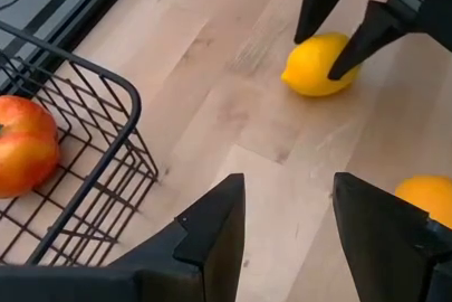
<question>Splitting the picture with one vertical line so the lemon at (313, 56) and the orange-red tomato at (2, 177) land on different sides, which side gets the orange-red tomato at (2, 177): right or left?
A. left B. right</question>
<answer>A.</answer>
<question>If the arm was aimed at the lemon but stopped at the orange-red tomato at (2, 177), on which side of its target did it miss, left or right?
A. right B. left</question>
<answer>B.</answer>
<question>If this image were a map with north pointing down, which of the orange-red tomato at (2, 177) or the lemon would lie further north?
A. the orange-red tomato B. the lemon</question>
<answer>A.</answer>
